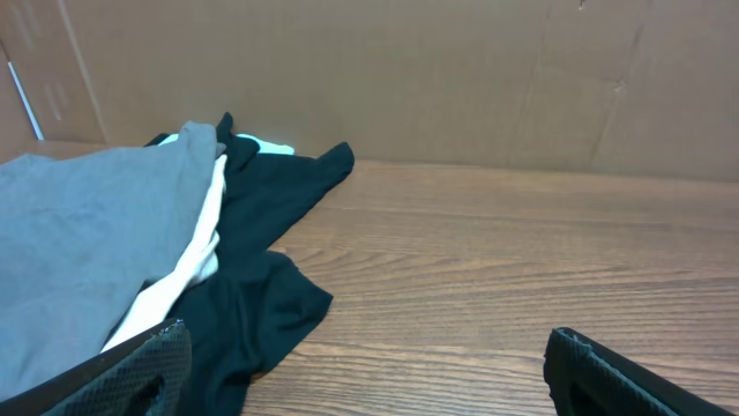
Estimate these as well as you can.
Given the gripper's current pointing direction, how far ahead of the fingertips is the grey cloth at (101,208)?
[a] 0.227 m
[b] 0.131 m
a
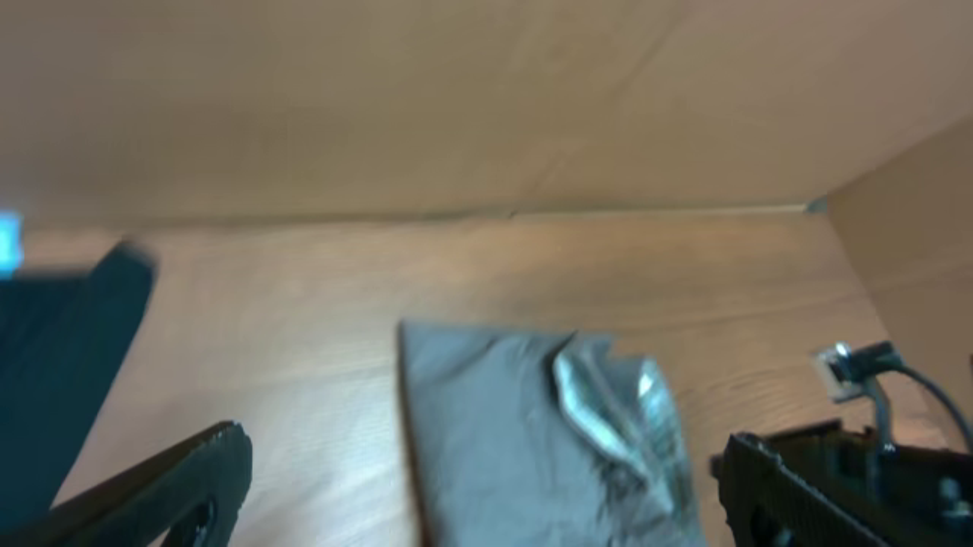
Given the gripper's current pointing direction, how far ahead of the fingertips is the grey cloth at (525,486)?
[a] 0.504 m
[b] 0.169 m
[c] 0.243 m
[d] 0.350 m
c
